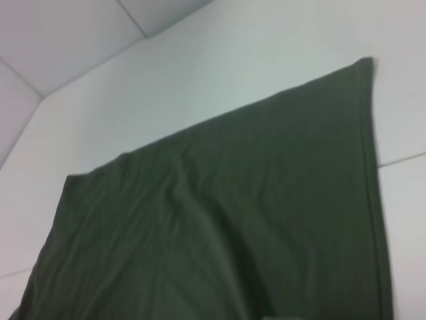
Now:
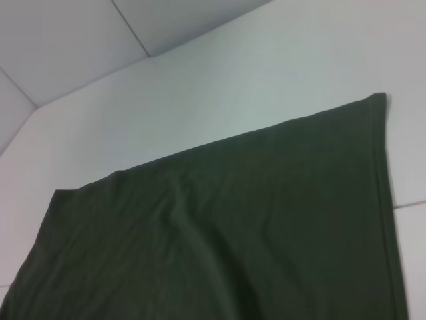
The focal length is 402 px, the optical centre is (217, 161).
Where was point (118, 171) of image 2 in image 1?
[123, 153]
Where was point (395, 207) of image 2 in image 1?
[379, 166]
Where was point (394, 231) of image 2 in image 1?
[378, 189]
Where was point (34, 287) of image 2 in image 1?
[54, 266]
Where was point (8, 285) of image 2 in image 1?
[31, 268]
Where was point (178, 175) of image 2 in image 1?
[179, 153]
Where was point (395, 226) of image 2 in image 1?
[379, 185]
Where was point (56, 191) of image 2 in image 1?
[68, 176]
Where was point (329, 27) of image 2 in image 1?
out of view
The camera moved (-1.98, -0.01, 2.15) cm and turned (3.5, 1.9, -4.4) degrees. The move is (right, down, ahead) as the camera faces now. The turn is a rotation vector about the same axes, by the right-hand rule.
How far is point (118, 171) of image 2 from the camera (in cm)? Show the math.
In image 1: (123, 153)
Lens distortion: small
Corrected for the turn = (123, 153) rotated by (-3.5, -1.9, 4.4) degrees = (109, 170)
Disparity in x = 109 - 118 = -9 px, too small to triangulate
Estimated depth ≈ 63.0 cm
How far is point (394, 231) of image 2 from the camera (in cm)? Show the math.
In image 1: (378, 189)
Lens distortion: small
Corrected for the turn = (378, 189) rotated by (-3.5, -1.9, 4.4) degrees = (360, 225)
Disparity in x = 360 - 394 = -34 px
Pixels from centre = 360 - 217 = 143 px
Depth = (focal length * move right - pixels from centre * move ahead) / disparity = (402 * (-1.98) - 143 * 2.15) / (-34) = (-795.96 - 307.45) / (-34) = -1103.41 / (-34) = 32.5 cm
